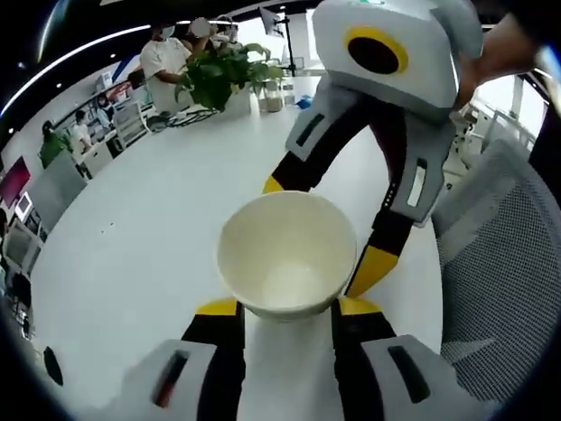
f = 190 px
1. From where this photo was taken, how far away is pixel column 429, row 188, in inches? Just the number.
3.3
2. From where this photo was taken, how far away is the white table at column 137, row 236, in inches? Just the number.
10.8
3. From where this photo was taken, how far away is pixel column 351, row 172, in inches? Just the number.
12.9
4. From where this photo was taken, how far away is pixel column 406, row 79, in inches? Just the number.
2.3
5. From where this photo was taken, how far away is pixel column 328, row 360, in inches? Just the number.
5.4
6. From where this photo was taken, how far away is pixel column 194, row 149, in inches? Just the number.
19.1
